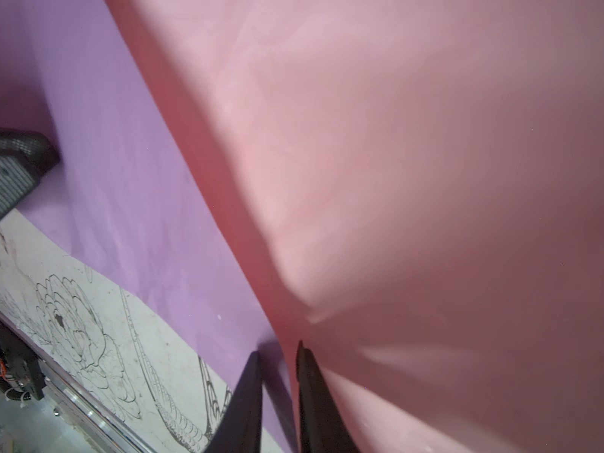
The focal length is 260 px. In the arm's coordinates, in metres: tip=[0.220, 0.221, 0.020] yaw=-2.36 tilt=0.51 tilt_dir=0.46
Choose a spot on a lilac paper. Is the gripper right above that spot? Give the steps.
Lilac paper: at (130, 238)
Spot straight below the gripper: (285, 350)
Error right in the picture ≈ -0.079 m
Error up in the picture ≈ 0.032 m
Picture right, in the arm's axes = (cos(yaw), sin(yaw)) = (cos(-2.36), sin(-2.36)) = (-0.710, -0.704)
Picture up, in the arm's axes = (-sin(yaw), cos(yaw)) = (0.704, -0.710)
Move = error right × picture right + error up × picture up = -0.079 × (-0.710, -0.704) + 0.032 × (0.704, -0.710) = (0.079, 0.033) m
Target = tip + move = (0.220, 0.221) + (0.079, 0.033) = (0.299, 0.254) m
Length of the move = √(0.079² + 0.033²) = 0.086 m
Lined up (within 0.02 m)? 0.086 ≥ 0.02, so no
